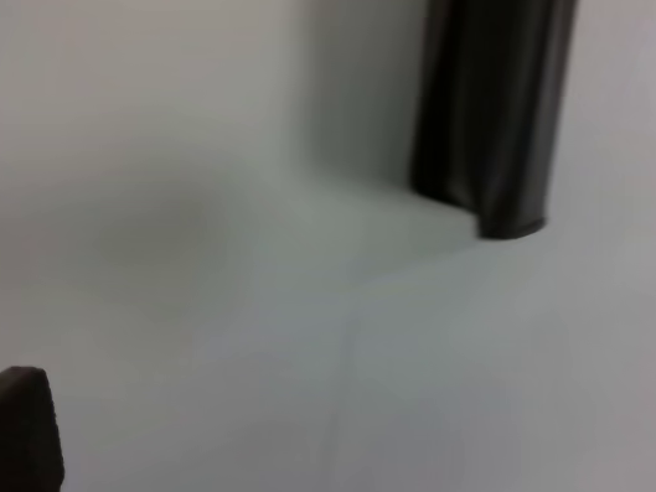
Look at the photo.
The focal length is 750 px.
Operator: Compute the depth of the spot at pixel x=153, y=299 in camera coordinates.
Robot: 10.1 inches
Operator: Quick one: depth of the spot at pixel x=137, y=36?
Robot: 9.2 inches
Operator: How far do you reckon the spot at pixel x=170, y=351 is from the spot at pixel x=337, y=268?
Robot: 2.5 inches
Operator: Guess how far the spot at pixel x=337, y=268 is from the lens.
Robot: 9.9 inches
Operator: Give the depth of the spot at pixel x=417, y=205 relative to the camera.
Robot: 9.6 inches
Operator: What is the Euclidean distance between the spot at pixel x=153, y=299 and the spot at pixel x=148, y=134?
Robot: 2.2 inches
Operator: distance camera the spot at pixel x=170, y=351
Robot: 10.2 inches
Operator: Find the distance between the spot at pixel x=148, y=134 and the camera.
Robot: 9.5 inches
